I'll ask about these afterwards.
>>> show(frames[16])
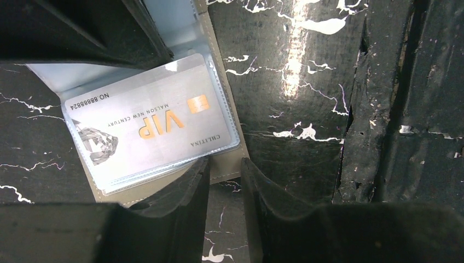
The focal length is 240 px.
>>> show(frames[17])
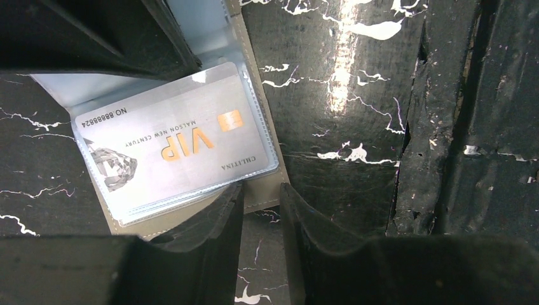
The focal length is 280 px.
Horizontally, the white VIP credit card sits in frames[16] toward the left.
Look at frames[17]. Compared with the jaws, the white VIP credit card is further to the left in the image.
